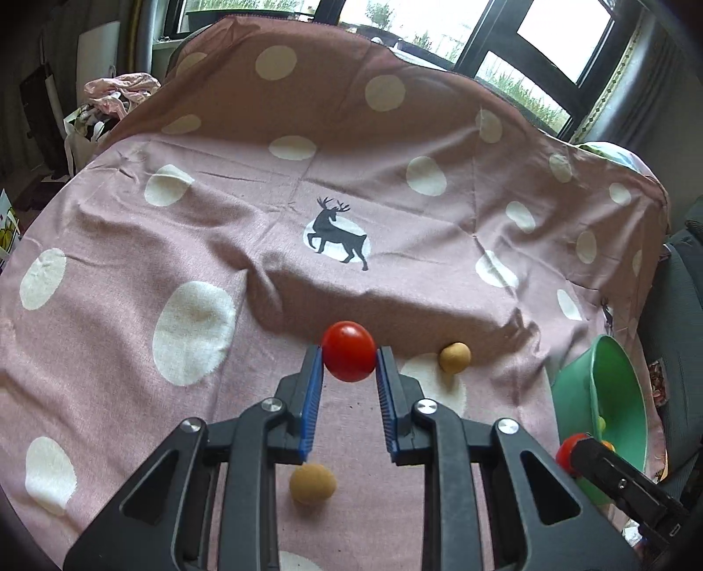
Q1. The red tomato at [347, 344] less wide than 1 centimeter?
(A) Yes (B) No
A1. B

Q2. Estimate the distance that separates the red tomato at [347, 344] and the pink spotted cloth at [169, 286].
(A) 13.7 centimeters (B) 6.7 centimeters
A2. A

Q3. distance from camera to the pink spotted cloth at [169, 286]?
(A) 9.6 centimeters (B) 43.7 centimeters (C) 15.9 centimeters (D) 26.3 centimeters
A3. C

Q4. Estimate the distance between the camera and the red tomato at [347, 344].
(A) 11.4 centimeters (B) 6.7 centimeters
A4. A

